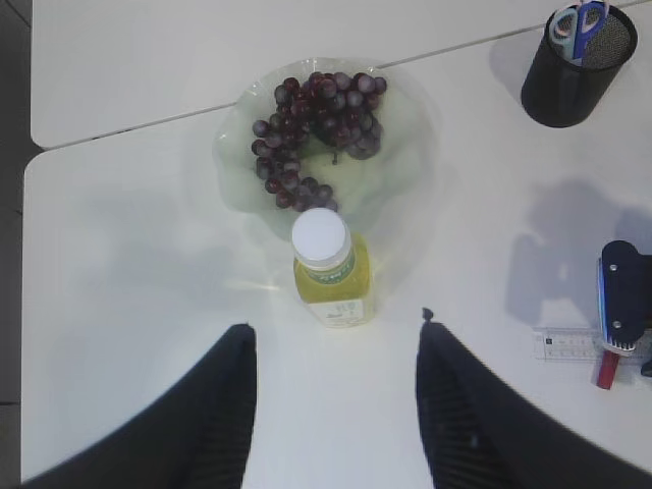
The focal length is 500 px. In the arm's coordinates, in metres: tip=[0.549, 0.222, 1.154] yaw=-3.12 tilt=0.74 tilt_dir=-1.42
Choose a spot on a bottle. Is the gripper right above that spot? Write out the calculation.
Bottle: at (331, 262)
Going straight down, the gripper lands at: (374, 406)
Error right in the picture ≈ -0.022 m
Error up in the picture ≈ 0.085 m
Picture right, in the arm's axes = (cos(yaw), sin(yaw)) = (cos(-3.12), sin(-3.12)) = (-1.000, -0.022)
Picture up, in the arm's axes = (-sin(yaw), cos(yaw)) = (0.022, -1.000)
Move = error right × picture right + error up × picture up = -0.022 × (-1.000, -0.022) + 0.085 × (0.022, -1.000) = (0.024, -0.085) m
New position = tip + move = (0.549, 0.222) + (0.024, -0.085) = (0.573, 0.137) m
Distance to move = √(0.024² + (-0.085)²) = 0.088 m
Lined up (within 0.02 m)? 0.088 ≥ 0.02, so no
